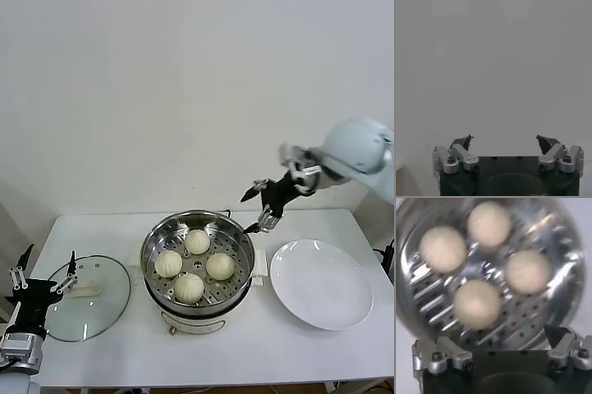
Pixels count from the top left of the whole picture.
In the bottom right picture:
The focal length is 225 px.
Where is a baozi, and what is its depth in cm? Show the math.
Pixel: (488, 223)
Opposite edges: (470, 213), (508, 234)
Size in the image = √((508 − 470)² + (234 − 213)²) = 43 px
True size ≈ 7.5 cm
Distance = focal length × true size ÷ size in the image = 225 × 7.5 ÷ 43 = 39.2 cm
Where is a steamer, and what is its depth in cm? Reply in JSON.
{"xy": [565, 300], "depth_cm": 35.3}
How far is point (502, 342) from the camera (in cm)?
36.4
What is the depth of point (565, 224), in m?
0.359
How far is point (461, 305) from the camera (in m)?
0.326
